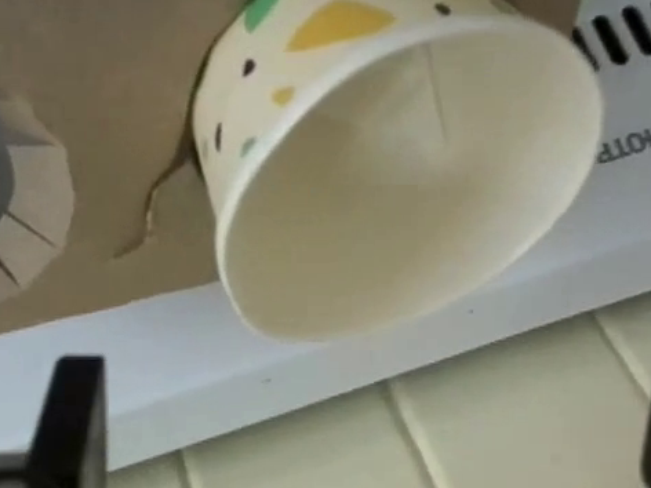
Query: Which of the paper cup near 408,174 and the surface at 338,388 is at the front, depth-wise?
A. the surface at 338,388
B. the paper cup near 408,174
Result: B
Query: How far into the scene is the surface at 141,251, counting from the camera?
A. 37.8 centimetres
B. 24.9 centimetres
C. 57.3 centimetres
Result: B
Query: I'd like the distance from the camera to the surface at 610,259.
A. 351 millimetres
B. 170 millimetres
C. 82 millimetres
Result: A
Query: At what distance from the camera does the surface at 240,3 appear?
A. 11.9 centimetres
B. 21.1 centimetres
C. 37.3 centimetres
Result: B
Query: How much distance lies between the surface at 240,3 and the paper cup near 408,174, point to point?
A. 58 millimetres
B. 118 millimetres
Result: A
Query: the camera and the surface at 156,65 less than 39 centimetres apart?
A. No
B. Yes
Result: B
